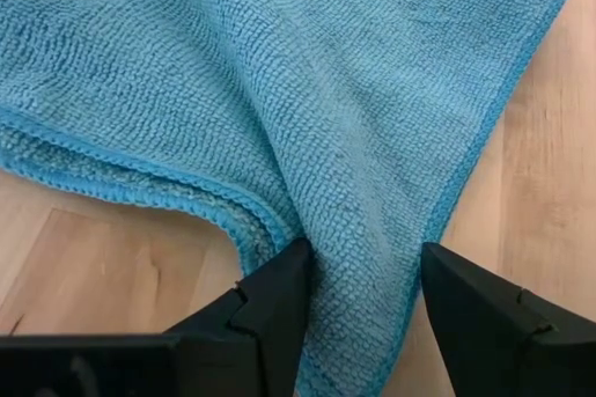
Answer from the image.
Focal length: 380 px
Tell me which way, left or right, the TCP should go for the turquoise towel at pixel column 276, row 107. Left
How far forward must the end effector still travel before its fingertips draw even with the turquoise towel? 10 millimetres
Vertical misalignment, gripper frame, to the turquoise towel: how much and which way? Up 42 millimetres
